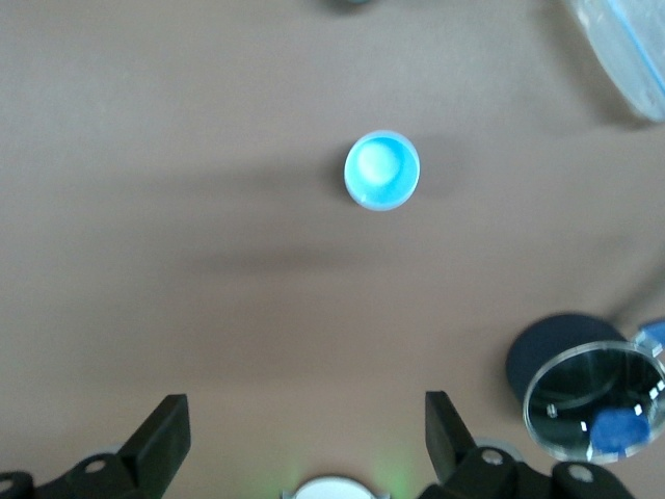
Q1. Which is the more faraway one, the surface at (x=292, y=101) or the surface at (x=323, y=319)? Answer in a sentence.
A1. When the surface at (x=292, y=101) and the surface at (x=323, y=319) are compared by camera distance, the farther is the surface at (x=323, y=319).

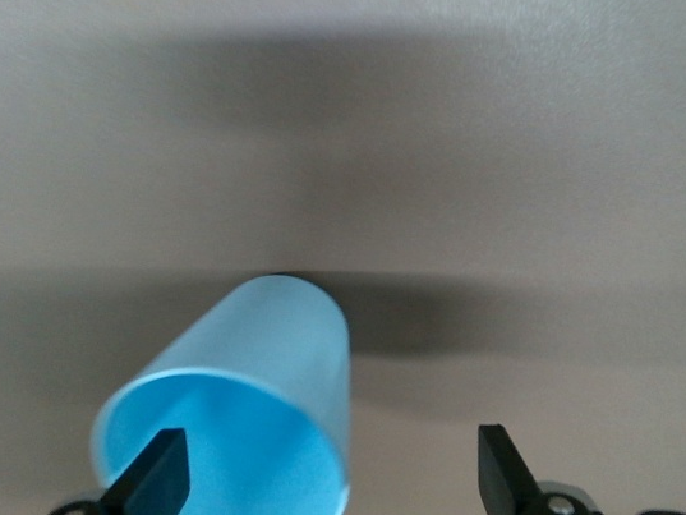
Q2. Which is the more faraway one, the surface at (x=521, y=113) or the surface at (x=97, y=174)? Answer in a sentence.
A2. When the surface at (x=521, y=113) and the surface at (x=97, y=174) are compared by camera distance, the farther is the surface at (x=97, y=174).

